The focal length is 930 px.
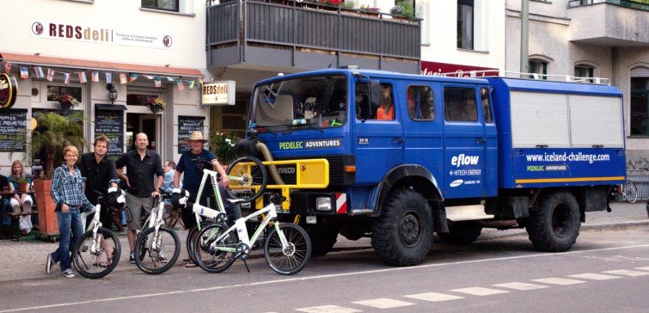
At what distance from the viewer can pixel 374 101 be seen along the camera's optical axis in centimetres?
1211

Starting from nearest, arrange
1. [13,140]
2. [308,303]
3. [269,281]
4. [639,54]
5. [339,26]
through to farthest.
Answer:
[308,303] < [269,281] < [13,140] < [339,26] < [639,54]

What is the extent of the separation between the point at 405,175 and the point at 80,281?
440cm

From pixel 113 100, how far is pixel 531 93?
8856mm

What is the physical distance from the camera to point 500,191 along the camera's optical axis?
1427 cm

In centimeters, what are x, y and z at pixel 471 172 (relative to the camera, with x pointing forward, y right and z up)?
(1352, 215, -23)

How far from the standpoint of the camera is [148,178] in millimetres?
12867

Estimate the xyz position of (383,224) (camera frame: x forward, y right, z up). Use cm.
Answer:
(1223, 78, -89)

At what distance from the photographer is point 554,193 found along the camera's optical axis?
14852mm

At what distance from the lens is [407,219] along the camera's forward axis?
12531 mm

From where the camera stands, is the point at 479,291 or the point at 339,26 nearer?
the point at 479,291

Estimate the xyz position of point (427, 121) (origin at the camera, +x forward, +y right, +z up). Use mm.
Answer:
(12969, 1446, 488)

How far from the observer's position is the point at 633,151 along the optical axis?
30672mm

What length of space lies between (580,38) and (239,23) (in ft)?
44.0

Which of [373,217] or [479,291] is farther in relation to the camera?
[373,217]

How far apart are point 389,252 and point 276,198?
1.67 m

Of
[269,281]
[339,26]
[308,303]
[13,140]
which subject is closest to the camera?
[308,303]

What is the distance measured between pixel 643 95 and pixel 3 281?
24785mm

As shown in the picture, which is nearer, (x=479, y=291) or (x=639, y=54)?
(x=479, y=291)

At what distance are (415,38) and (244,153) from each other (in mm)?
11327

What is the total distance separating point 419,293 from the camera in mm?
10031

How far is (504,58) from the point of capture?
90.3 ft

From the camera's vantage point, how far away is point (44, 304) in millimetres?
9562
